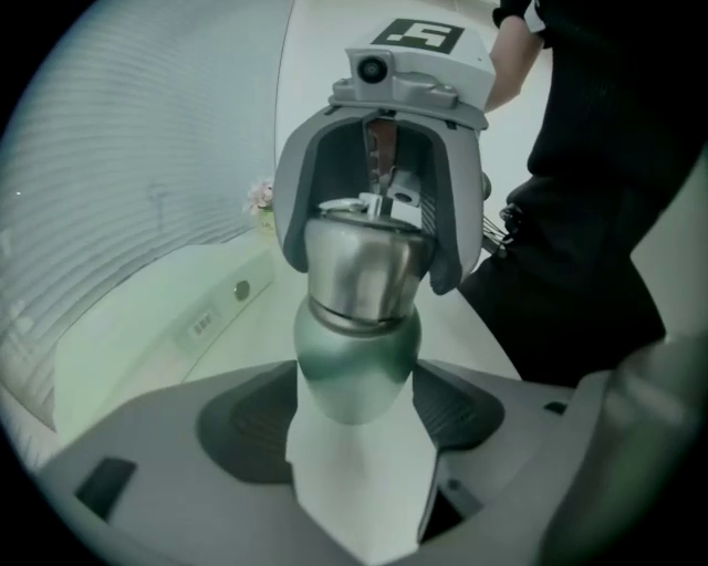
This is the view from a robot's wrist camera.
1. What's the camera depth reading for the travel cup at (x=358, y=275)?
0.051 m
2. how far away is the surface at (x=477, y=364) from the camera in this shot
0.141 m
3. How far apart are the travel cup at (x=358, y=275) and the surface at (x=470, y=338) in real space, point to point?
0.195 m
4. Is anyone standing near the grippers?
Yes, on the right.
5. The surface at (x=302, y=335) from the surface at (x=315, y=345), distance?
0.009 m
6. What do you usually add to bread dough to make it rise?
Yeast.
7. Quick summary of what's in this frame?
A fisheye gripper view of a rounded green and steel container, with another grey gripper bearing a camera and a square marker behind it, a person in black on the right, and flowers and blinds on the left.
